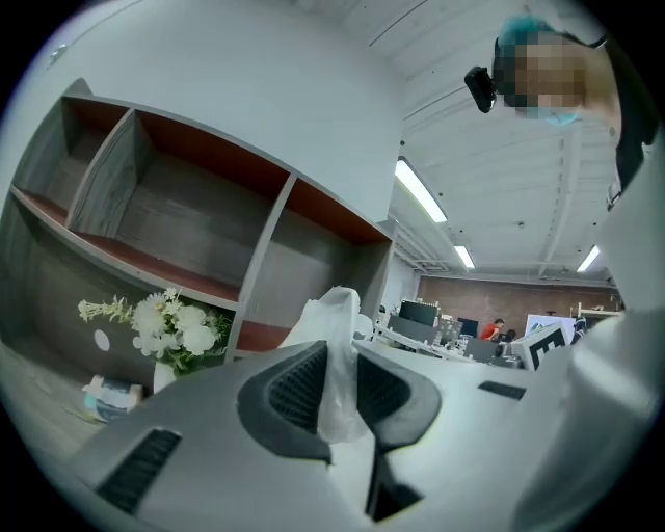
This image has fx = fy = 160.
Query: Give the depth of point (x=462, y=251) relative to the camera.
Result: 257 centimetres
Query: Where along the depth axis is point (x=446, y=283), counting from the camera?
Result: 422 centimetres
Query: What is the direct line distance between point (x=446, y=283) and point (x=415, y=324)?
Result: 319 centimetres
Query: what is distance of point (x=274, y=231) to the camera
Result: 32 centimetres
